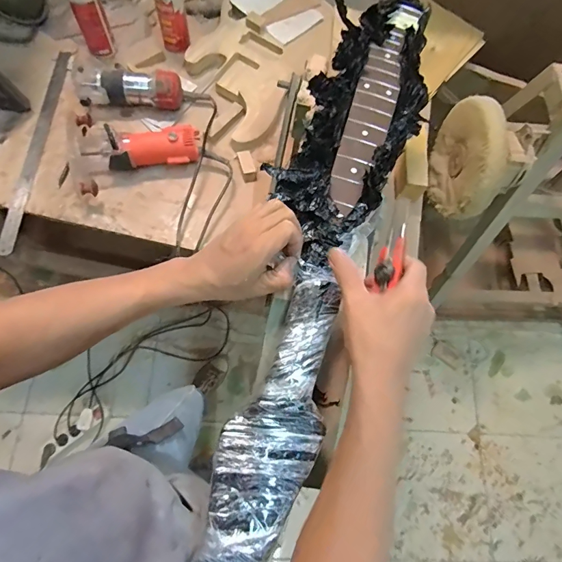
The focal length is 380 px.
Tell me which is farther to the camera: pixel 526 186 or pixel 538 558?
pixel 538 558

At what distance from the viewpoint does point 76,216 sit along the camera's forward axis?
787mm

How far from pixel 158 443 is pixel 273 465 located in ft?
1.069

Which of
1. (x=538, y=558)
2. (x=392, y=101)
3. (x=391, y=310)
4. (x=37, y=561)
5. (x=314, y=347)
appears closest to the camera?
(x=37, y=561)

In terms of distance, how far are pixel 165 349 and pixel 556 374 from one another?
148.9cm

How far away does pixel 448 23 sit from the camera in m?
1.025

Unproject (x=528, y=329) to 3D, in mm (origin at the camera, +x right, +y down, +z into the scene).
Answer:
(972, 192, 1502)

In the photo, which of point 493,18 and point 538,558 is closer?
point 493,18

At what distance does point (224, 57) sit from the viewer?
0.912 m

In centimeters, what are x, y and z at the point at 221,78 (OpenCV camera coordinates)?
(-14.1, -48.3, 91.0)

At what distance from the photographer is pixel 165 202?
81.7 cm

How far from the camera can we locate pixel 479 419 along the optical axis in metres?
1.415

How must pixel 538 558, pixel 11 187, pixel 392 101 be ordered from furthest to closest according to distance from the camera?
1. pixel 538 558
2. pixel 11 187
3. pixel 392 101

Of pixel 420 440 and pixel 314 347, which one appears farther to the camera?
pixel 420 440

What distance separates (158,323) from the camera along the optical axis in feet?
4.634

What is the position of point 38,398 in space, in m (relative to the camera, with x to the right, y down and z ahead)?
(-0.825, 0.399, 1.300)

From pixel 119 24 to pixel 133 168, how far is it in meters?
0.426

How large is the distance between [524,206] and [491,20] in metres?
0.558

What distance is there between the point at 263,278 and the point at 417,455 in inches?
49.57

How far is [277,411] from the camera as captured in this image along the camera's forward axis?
387 mm

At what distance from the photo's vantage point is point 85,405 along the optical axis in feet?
4.178

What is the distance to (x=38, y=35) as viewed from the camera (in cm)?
92.4

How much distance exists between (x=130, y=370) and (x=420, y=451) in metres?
1.083
